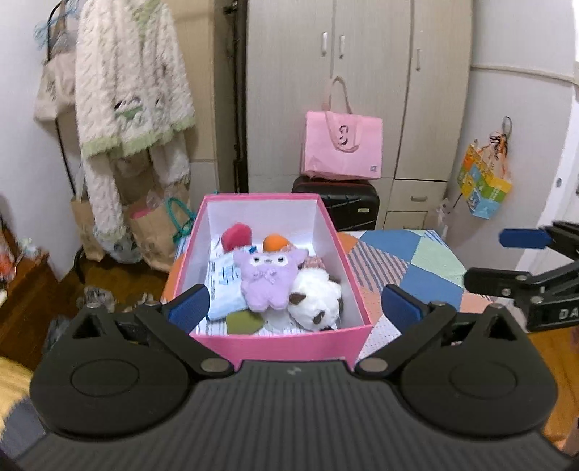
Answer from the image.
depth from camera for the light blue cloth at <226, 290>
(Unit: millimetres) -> around 349 millimetres
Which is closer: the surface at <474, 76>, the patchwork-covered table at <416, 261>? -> the patchwork-covered table at <416, 261>
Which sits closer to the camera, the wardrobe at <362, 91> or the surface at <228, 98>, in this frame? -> the wardrobe at <362, 91>
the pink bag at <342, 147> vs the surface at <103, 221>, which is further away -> the pink bag at <342, 147>
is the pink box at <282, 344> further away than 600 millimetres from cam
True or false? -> false
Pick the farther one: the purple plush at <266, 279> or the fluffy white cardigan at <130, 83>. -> the fluffy white cardigan
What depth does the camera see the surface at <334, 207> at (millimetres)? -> around 1034 millimetres
